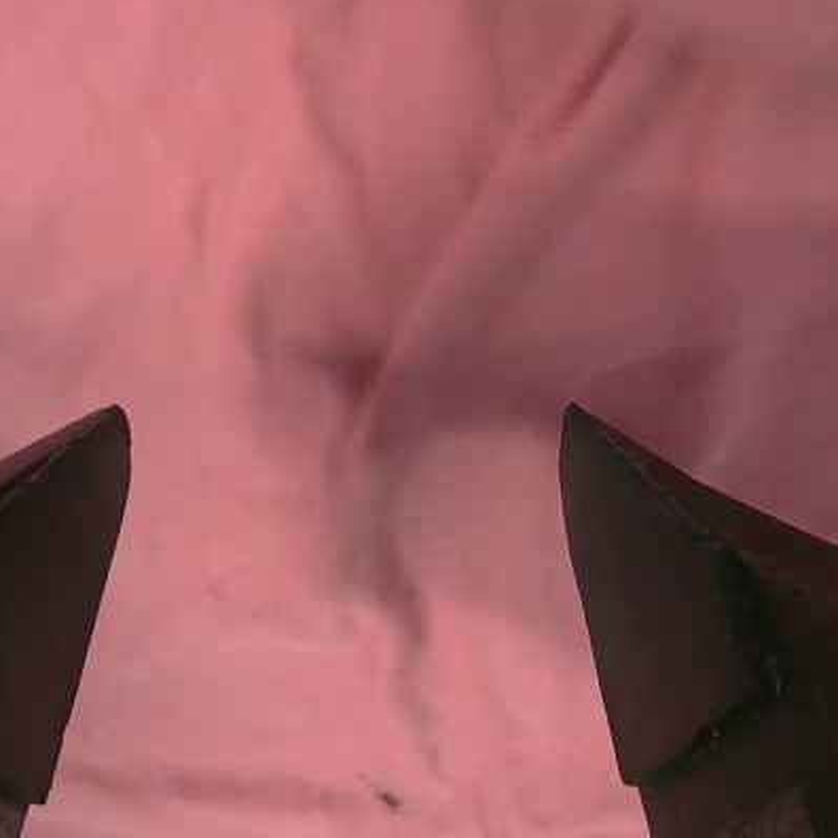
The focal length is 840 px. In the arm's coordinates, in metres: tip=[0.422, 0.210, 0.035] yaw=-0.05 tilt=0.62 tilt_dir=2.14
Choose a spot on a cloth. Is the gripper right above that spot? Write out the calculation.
Cloth: at (164, 119)
Spot straight below the gripper: (378, 389)
Offset right in the picture ≈ -0.044 m
Offset up in the picture ≈ 0.051 m
Picture right, in the arm's axes = (cos(yaw), sin(yaw)) = (cos(-0.05), sin(-0.05)) = (0.999, -0.050)
Picture up, in the arm's axes = (-sin(yaw), cos(yaw)) = (0.050, 0.999)
Move = offset right × picture right + offset up × picture up = -0.044 × (0.999, -0.050) + 0.051 × (0.050, 0.999) = (-0.041, 0.053) m
Goal = tip + move = (0.422, 0.210) + (-0.041, 0.053) = (0.381, 0.263) m
Distance to move = √((-0.041)² + 0.053²) = 0.067 m
Lined up (within 0.02 m)? 0.067 ≥ 0.02, so no
